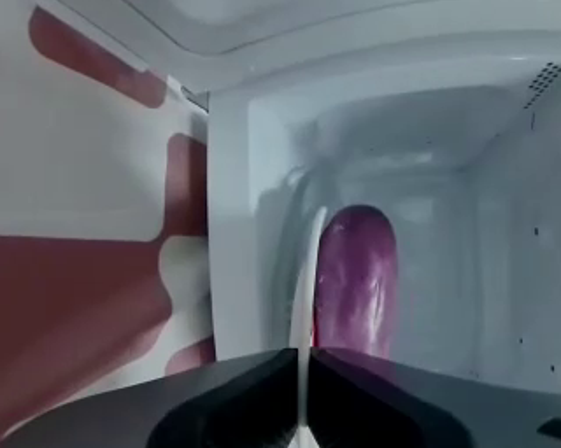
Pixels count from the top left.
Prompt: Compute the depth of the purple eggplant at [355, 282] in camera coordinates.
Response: ~12.8 centimetres

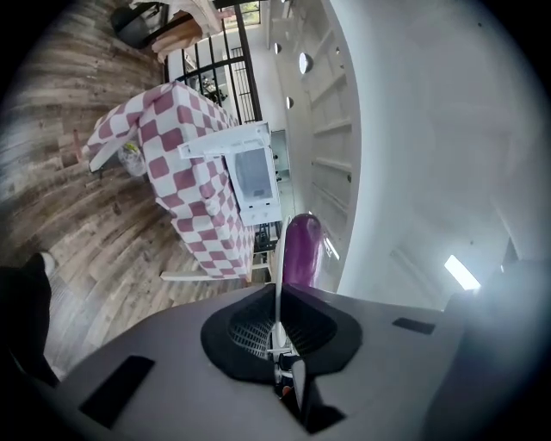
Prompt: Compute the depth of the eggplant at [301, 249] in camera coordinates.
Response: ~13.4 centimetres

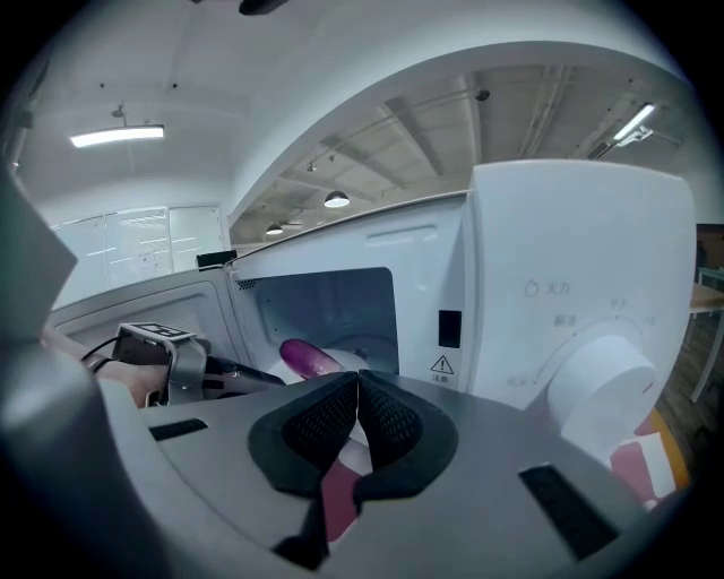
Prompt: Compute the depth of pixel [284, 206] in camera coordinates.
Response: ~505.0 centimetres

